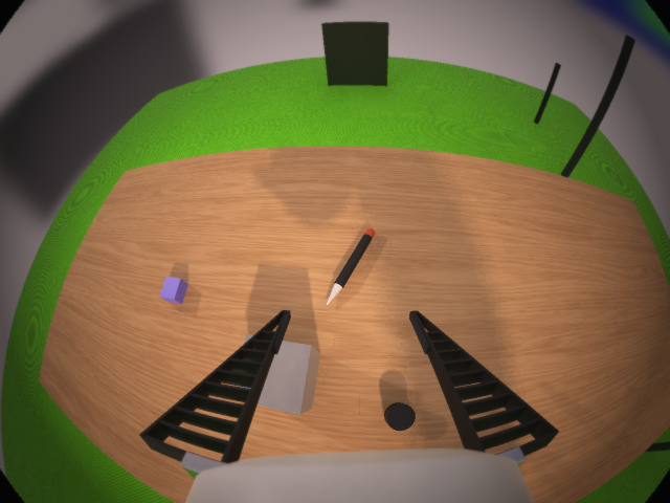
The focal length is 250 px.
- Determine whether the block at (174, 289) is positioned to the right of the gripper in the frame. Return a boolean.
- false
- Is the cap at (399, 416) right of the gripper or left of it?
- right
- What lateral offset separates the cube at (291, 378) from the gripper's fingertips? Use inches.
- 1.6 in to the left
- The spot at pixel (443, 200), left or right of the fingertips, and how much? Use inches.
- 5.0 in to the right
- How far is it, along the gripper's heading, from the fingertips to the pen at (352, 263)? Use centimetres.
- 10.9 cm
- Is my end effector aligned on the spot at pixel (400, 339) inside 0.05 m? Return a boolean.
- false
